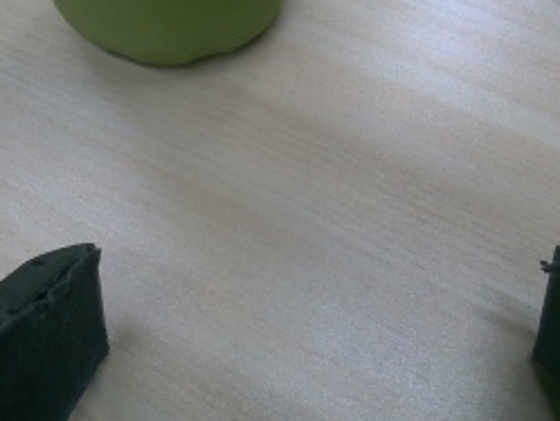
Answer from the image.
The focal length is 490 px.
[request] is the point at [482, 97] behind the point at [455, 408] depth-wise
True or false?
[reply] true
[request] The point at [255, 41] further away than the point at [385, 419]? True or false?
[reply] true
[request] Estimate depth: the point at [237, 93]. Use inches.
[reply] around 5.3 in
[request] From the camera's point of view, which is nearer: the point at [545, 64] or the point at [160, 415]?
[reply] the point at [160, 415]
